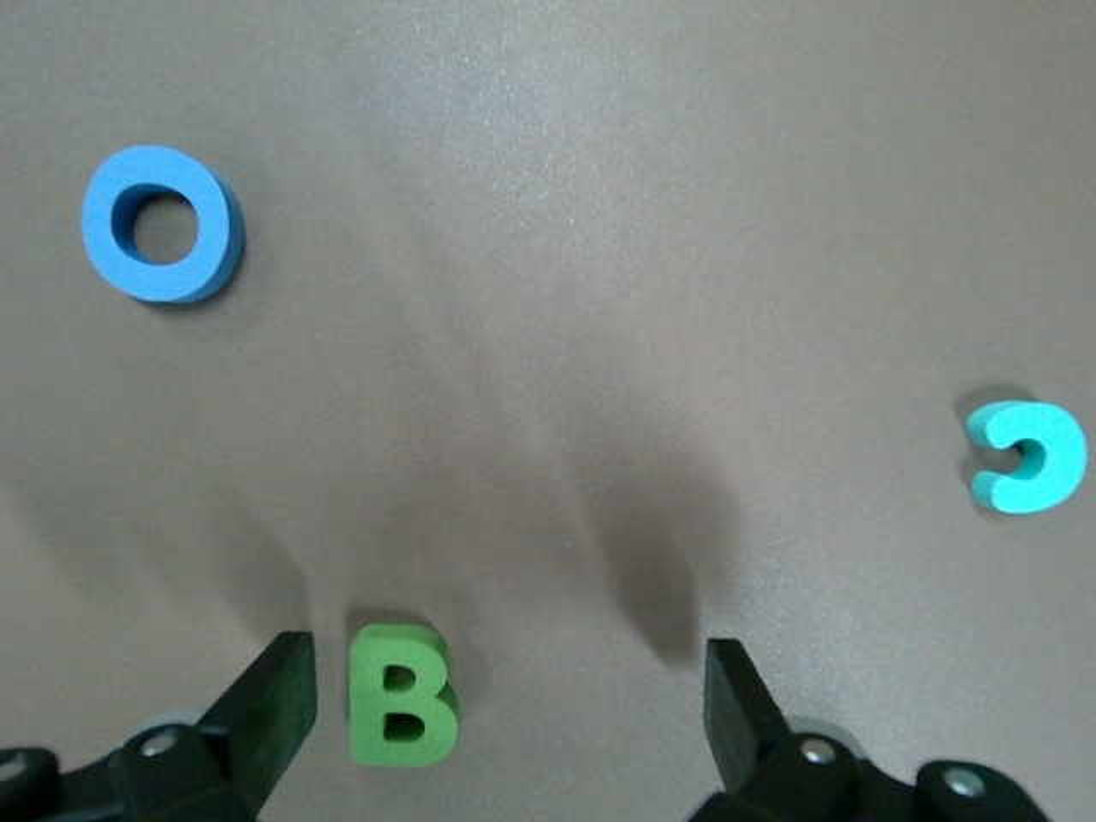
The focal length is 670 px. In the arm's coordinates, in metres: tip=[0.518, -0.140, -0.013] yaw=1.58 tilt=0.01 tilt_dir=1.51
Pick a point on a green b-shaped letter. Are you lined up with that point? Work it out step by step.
Green b-shaped letter: pixel (405, 723)
Spot straight below the gripper: (511, 669)
Gap right in the picture ≈ -0.024 m
Gap up in the picture ≈ -0.009 m
Picture right, in the arm's axes = (cos(yaw), sin(yaw)) = (cos(1.58), sin(1.58)) = (-0.009, 1.000)
Picture up, in the arm's axes = (-sin(yaw), cos(yaw)) = (-1.000, -0.009)
Move = gap right * picture right + gap up * picture up = -0.024 * (-0.009, 1.000) + (-0.009) * (-1.000, -0.009) = (0.009, -0.024) m
Target = tip + move = (0.518, -0.140) + (0.009, -0.024) = (0.527, -0.164) m
Length of the move = sqrt(0.009^2 + (-0.024)^2) = 0.026 m
Lined up (within 0.02 m)? 0.026 >= 0.02, so no
